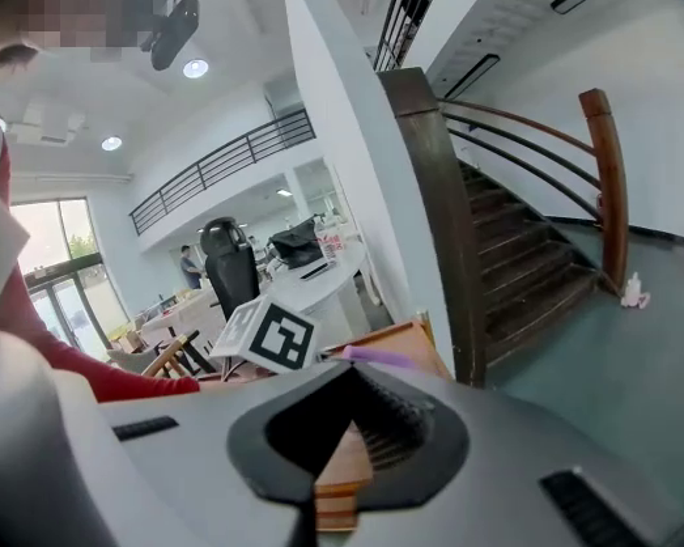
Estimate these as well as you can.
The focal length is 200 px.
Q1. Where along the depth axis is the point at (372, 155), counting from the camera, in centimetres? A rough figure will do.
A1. 44

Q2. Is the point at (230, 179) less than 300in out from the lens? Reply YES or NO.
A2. YES

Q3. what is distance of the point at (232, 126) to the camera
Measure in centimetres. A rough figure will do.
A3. 372

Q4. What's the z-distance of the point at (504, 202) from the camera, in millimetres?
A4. 1424

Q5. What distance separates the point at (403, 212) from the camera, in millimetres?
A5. 486

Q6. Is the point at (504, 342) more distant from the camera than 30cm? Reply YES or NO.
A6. YES

